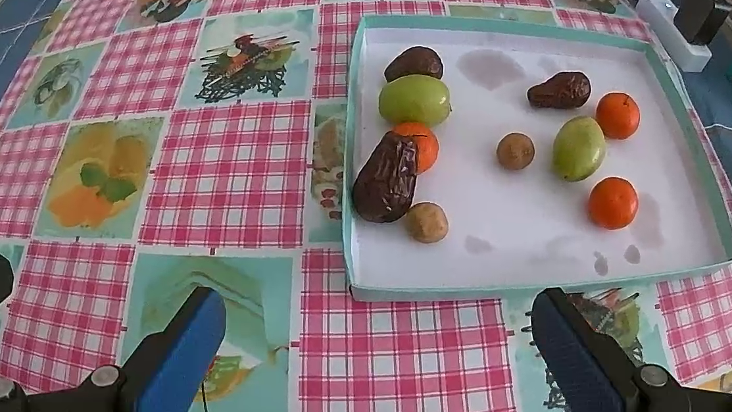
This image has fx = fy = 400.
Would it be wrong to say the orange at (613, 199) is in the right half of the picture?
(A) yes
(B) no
(B) no
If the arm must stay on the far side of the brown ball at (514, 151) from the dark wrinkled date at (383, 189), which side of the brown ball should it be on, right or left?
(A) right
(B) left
(A) right
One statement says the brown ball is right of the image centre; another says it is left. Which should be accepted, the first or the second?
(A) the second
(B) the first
(B) the first
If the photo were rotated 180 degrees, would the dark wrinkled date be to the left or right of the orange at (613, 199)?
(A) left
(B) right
(B) right
